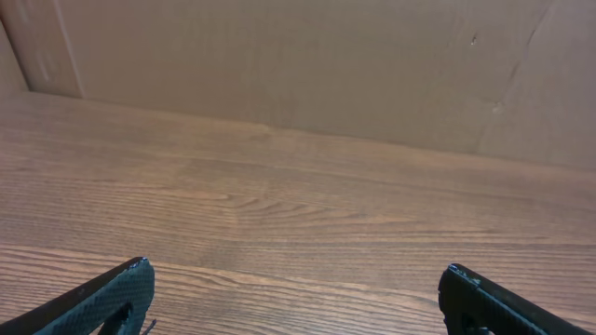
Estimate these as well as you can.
[INFO] closer to camera (the surface at (281, 146) vs the surface at (92, 251)): surface at (92, 251)
[INFO] measured distance the surface at (385, 42) to the surface at (192, 188) (mm): 399
[INFO] which farther the surface at (192, 188) vs the surface at (290, 113): surface at (290, 113)
[INFO] the surface at (385, 42) depth from viewpoint (mm): 522
